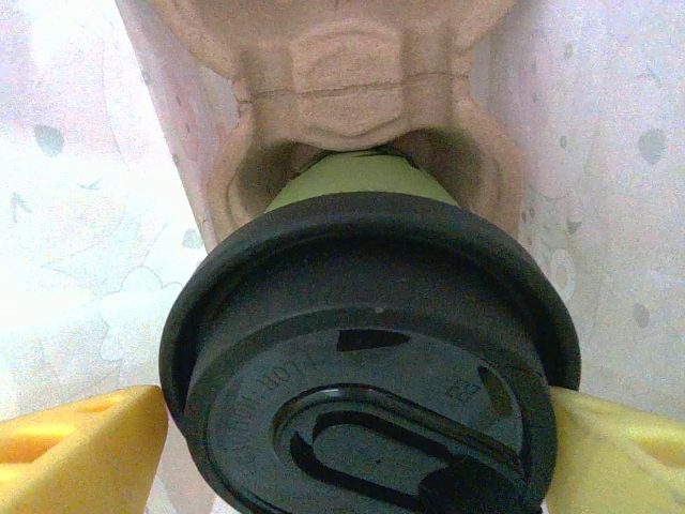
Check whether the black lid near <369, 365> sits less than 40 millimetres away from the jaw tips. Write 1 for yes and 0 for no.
1
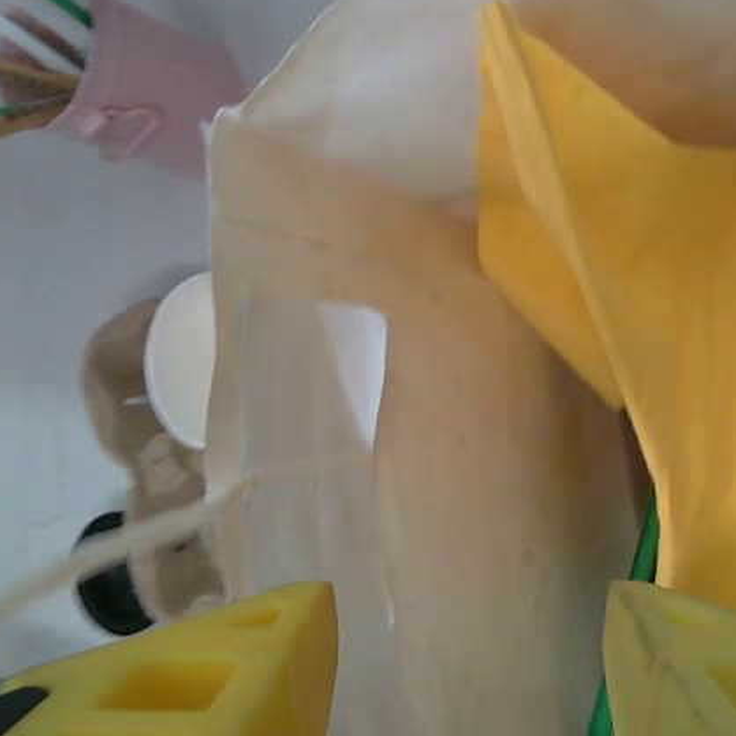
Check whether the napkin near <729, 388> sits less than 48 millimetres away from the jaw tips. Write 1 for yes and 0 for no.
0
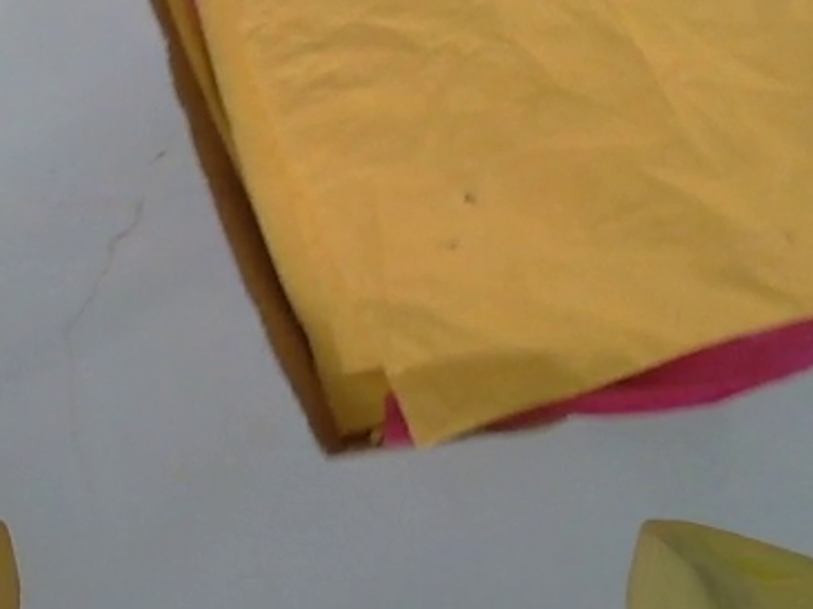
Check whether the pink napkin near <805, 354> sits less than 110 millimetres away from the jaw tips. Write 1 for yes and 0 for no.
0
